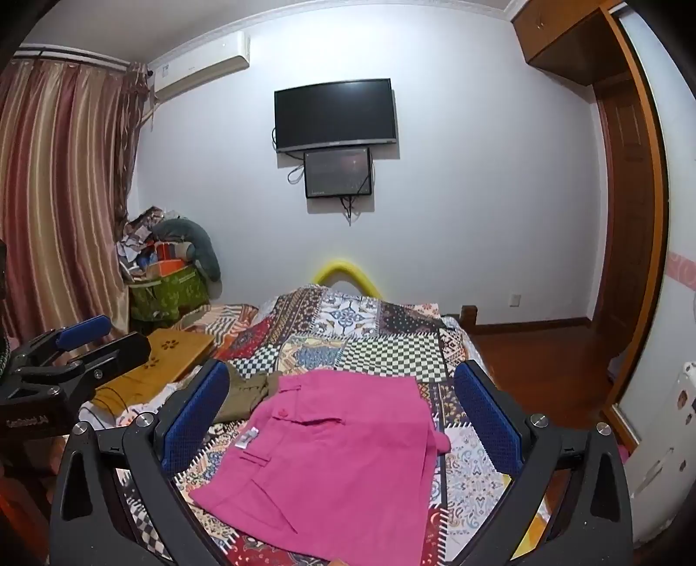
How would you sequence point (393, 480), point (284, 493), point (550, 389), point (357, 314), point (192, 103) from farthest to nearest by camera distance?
point (192, 103) > point (550, 389) > point (357, 314) > point (393, 480) > point (284, 493)

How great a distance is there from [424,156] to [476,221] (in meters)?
0.516

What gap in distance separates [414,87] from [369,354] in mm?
1575

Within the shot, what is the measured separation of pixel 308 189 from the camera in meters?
1.513

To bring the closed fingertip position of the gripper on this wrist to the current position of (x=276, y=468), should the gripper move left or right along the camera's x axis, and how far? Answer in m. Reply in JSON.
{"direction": "left", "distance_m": 0.091}

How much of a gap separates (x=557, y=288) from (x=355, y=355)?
182.7 centimetres

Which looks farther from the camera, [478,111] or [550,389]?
[478,111]

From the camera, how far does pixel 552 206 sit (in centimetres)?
136.7

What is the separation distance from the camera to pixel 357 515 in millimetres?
245

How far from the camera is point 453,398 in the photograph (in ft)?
1.651

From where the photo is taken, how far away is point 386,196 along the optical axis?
1537 mm

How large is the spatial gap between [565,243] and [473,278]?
0.830 metres

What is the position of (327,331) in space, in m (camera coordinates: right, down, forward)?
(-0.038, 0.129, 0.816)

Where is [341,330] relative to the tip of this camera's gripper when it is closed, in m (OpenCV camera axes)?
(0.002, 0.092, 0.693)

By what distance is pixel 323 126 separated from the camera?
4.510 feet

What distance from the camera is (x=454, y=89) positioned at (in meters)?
1.231

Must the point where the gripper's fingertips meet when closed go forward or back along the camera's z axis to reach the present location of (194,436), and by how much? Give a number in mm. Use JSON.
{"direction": "back", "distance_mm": 54}

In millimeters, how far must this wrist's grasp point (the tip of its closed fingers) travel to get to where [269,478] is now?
291

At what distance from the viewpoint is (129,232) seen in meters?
1.548

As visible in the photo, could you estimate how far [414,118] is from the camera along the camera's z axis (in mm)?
1345

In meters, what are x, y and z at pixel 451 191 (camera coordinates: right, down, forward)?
(0.678, -0.593, 1.468)

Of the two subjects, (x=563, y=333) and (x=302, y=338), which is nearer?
(x=302, y=338)

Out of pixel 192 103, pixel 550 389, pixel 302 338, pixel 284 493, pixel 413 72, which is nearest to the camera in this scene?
pixel 284 493

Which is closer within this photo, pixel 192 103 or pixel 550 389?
pixel 550 389

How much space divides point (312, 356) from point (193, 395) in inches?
23.53

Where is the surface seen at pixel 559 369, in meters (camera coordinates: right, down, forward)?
(1.390, 0.513, 1.226)

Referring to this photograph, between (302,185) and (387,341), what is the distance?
3.964 ft
